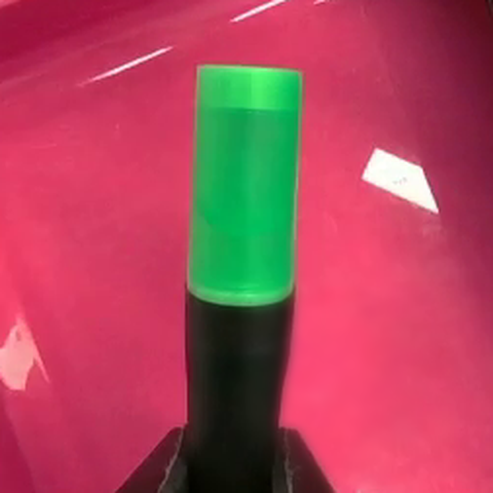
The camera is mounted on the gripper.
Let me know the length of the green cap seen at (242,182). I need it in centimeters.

3.2

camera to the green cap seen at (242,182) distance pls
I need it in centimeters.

10.1

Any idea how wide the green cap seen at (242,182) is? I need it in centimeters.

1.4

